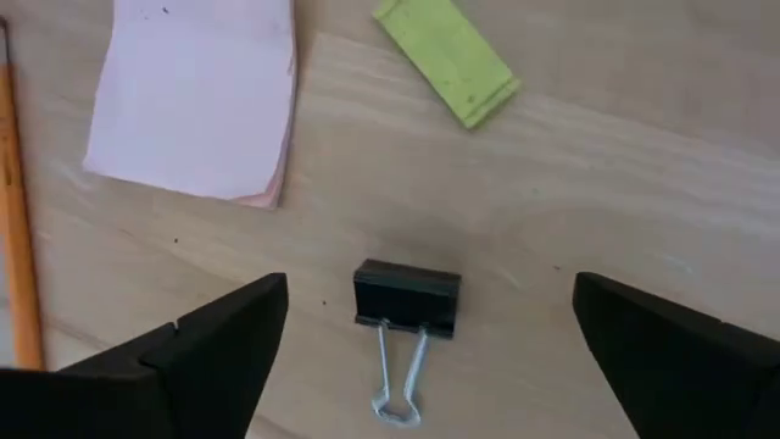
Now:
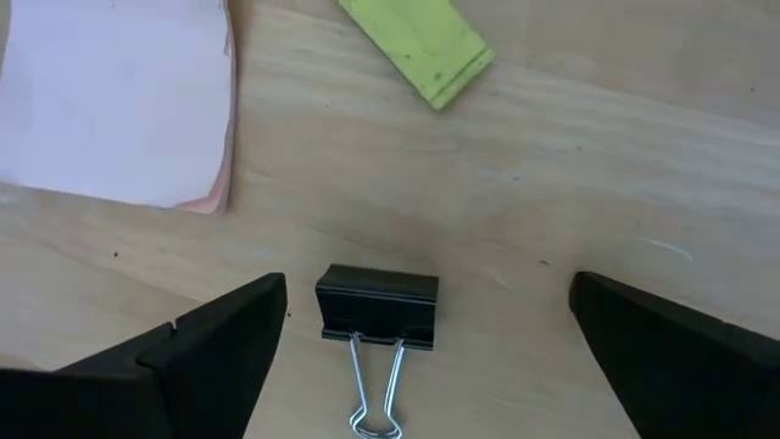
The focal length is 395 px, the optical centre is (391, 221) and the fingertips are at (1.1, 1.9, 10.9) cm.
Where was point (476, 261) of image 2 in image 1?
[495, 264]
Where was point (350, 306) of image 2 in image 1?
[382, 295]
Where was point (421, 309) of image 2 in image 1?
[444, 301]
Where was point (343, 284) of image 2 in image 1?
[376, 276]
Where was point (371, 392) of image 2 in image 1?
[394, 377]
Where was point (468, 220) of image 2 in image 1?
[490, 227]
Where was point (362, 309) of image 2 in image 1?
[392, 298]
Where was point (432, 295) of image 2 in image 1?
[454, 290]
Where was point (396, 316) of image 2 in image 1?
[422, 306]
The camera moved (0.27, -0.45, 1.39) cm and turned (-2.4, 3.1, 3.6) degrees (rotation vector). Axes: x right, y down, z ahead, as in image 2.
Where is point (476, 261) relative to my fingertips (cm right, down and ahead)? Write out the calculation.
In image 1: (495, 264)
Lens distortion: small
With the camera's turn undone = (495, 264) rotated by (2.4, -3.1, -3.6) degrees = (474, 241)
Disparity in y = 241 - 261 = -20 px
Pixels from centre = 241 - 221 = 20 px
Depth = (focal length * move down - pixels from centre * move ahead) / disparity = (395 * (-0.45) - 20 * 1.39) / (-20) = (-177.75 - 27.8) / (-20) = -205.55 / (-20) = 10.3 cm
Right of the camera = (x - centre x) * depth / focal length = (476 - 391) * 10.3 / 395 = 2.2 cm
Down from the camera = (y - centre y) * depth / focal length = (261 - 221) * 10.3 / 395 = 1.0 cm
Offset = (right, down, depth) - fingertips = (2.2, 1.0, 10.3) - (1.1, 1.9, 10.9) = (1.1, -0.9, -0.6) cm
Is that point where the fingertips would close? yes
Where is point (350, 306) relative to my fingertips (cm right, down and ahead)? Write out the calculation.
In image 1: (382, 295)
Lens distortion: small
With the camera's turn undone = (382, 295) rotated by (2.4, -3.1, -3.6) degrees = (365, 279)
Disparity in y = 279 - 306 = -27 px
Pixels from centre = 279 - 221 = 58 px
Depth = (focal length * move down - pixels from centre * move ahead) / disparity = (395 * (-0.45) - 58 * 1.39) / (-27) = (-177.75 - 80.62) / (-27) = -258.37 / (-27) = 9.6 cm
Right of the camera = (x - centre x) * depth / focal length = (350 - 391) * 9.6 / 395 = -1.0 cm
Down from the camera = (y - centre y) * depth / focal length = (306 - 221) * 9.6 / 395 = 2.1 cm
Offset = (right, down, depth) - fingertips = (-1.0, 2.1, 9.6) - (1.1, 1.9, 10.9) = (-2.1, 0.2, -1.3) cm
Is that point where the fingertips would close? maybe
